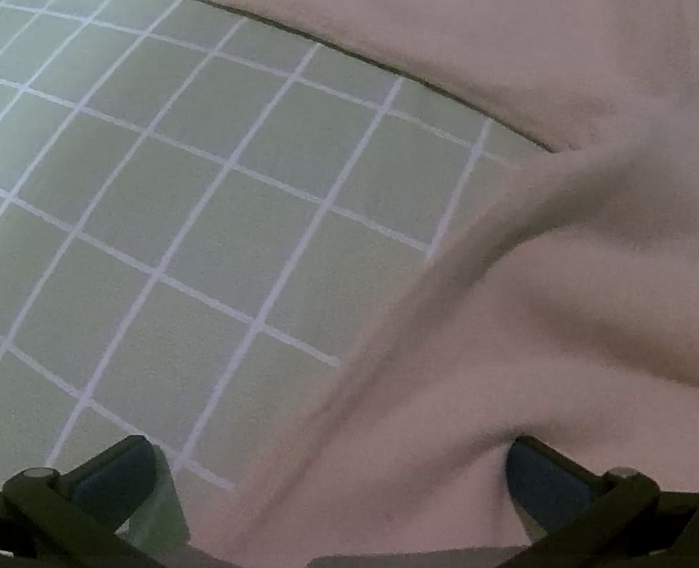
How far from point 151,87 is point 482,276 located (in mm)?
149

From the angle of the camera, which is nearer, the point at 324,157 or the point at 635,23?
the point at 324,157

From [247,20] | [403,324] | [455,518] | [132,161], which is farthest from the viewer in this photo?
[247,20]

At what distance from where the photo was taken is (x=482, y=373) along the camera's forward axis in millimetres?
158

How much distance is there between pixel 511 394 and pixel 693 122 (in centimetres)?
16.2

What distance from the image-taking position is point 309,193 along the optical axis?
0.181m

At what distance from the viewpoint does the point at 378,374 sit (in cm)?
15.8

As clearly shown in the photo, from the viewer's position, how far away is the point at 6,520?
0.240 feet

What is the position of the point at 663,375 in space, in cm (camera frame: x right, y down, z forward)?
(10.7, 2.9, 15.7)

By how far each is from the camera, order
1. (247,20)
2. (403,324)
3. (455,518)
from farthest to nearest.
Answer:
(247,20) > (403,324) > (455,518)

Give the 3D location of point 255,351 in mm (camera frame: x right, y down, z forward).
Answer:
(-29, 21, 159)

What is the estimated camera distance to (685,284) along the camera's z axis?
0.535 feet

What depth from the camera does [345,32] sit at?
0.211 metres

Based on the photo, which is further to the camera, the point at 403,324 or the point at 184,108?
the point at 184,108

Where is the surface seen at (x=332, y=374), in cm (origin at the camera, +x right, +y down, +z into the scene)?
(-0.5, 2.7, 15.7)

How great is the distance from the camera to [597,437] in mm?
148

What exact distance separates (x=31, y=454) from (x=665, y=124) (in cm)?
27.6

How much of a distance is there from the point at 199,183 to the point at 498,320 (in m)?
0.111

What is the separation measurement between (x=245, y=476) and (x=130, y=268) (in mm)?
79

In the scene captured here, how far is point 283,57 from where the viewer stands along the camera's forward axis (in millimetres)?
205

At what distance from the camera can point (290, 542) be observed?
13.8 centimetres

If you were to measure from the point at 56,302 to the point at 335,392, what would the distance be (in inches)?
3.95
